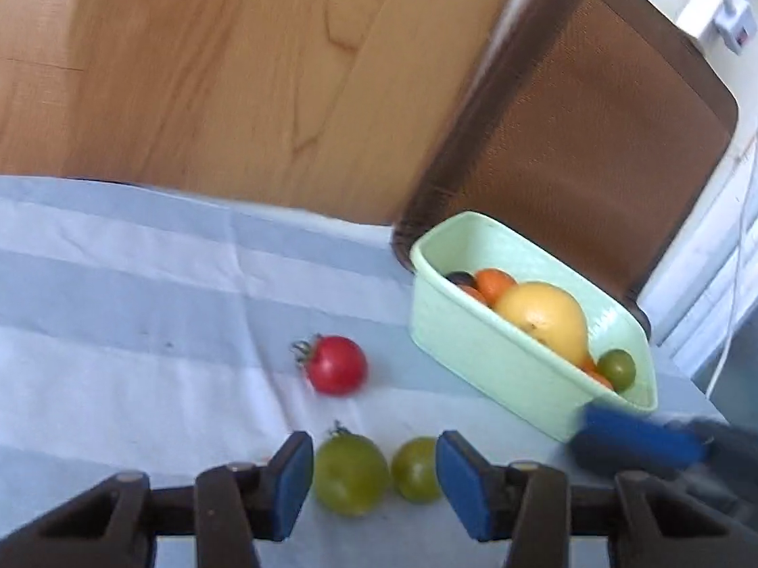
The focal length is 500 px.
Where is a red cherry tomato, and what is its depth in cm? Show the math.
Position in the image: (334, 363)
Endpoints: (323, 336), (345, 394)
Span in the image = √((345 - 323)² + (394 - 336)²) = 62 px
Physical span ≈ 2.8 cm
Depth = focal length · physical span / span in the image = 500 · 2.8 / 62 = 22.6 cm
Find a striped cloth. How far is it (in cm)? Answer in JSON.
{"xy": [30, 338], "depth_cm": 17.1}
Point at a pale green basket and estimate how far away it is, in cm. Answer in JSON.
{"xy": [465, 335], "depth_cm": 27.3}
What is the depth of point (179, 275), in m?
0.256
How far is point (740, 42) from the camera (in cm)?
32.3
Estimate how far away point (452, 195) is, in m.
0.412
